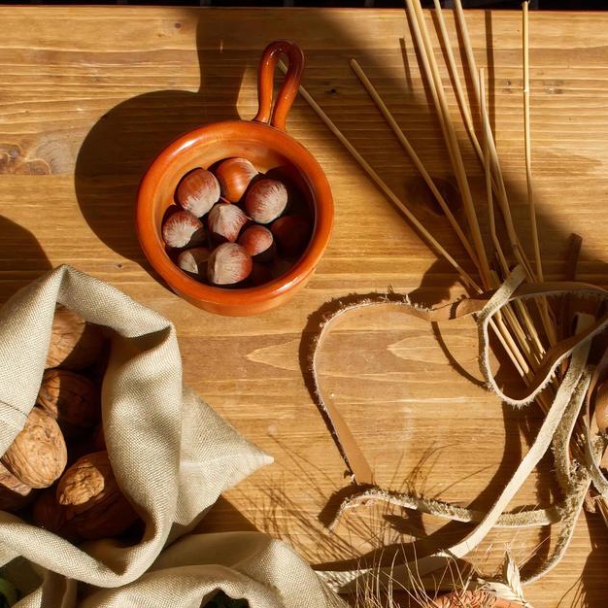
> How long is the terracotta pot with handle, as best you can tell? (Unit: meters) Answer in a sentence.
Based on the photo, the length of the terracotta pot with handle is estimated at 0.130 m.
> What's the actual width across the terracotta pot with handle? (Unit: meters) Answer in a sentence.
The estimated width of the terracotta pot with handle is 0.088 m.
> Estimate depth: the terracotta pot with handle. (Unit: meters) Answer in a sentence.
The terracotta pot with handle sits 0.624 m from the camera.
